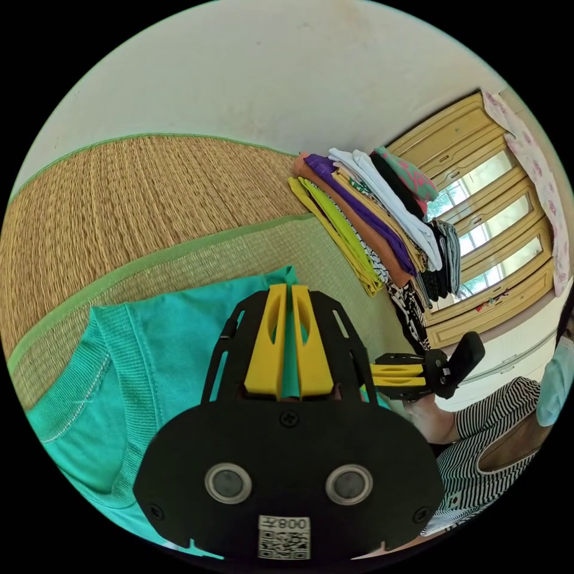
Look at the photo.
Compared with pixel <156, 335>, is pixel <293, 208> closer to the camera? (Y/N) N
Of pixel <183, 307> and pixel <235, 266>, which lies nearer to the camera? pixel <183, 307>
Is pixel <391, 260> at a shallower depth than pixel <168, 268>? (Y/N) N
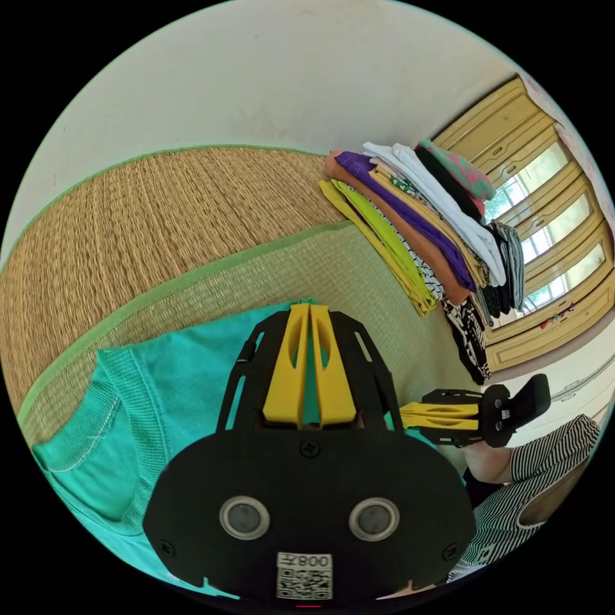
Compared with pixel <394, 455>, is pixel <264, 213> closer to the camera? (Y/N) N
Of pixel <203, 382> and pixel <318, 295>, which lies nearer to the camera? pixel <203, 382>
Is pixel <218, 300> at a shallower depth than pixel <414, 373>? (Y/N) Y
